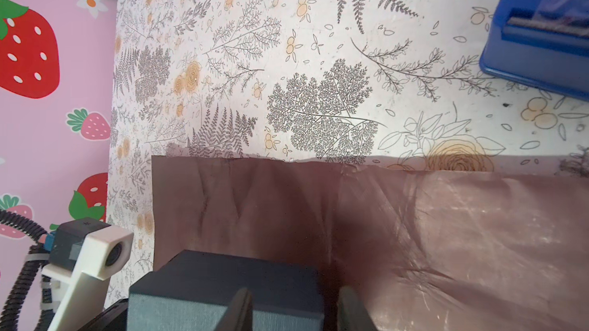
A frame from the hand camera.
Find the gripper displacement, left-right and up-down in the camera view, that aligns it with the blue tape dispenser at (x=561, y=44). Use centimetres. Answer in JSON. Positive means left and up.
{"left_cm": -10.7, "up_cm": 7.6}
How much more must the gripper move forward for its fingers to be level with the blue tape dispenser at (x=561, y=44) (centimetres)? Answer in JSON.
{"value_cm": 5.0}
